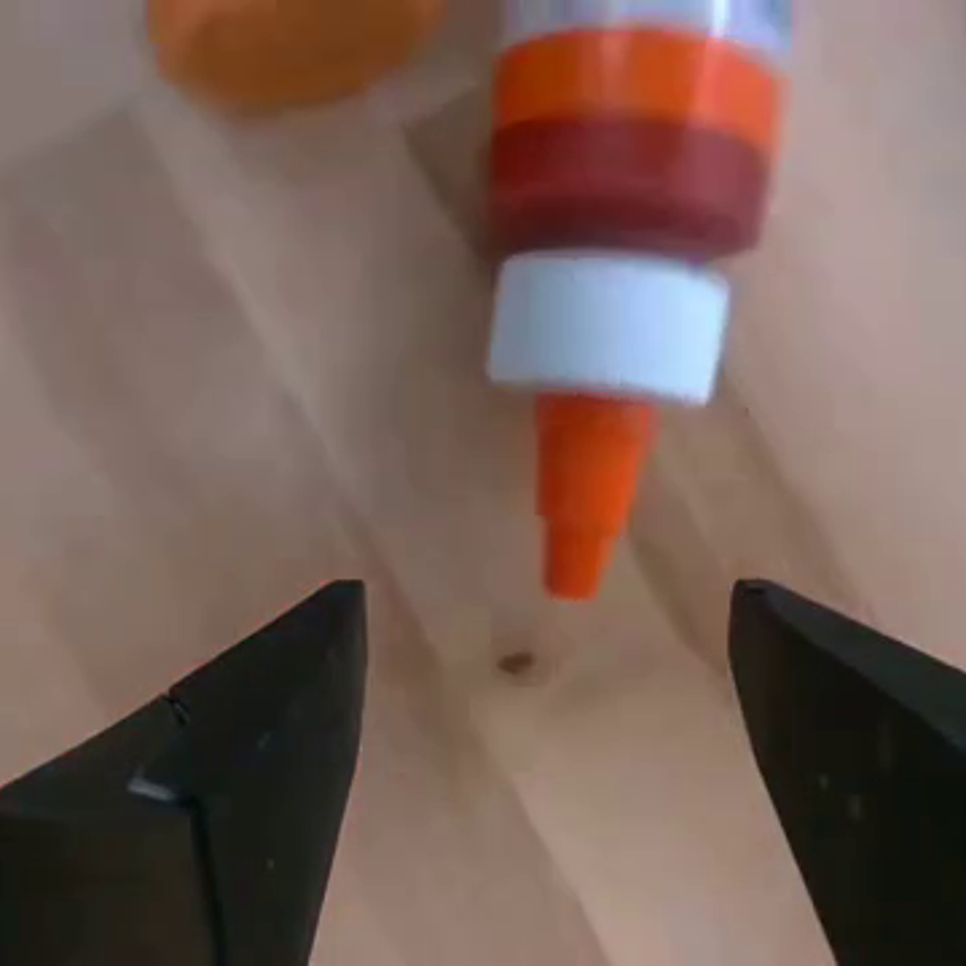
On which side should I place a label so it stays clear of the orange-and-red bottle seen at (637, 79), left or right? left
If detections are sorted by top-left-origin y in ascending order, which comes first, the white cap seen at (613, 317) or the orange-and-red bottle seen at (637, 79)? the orange-and-red bottle
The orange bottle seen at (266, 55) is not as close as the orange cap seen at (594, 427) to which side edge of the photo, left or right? right
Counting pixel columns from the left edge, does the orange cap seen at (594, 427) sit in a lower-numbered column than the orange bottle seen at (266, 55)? no
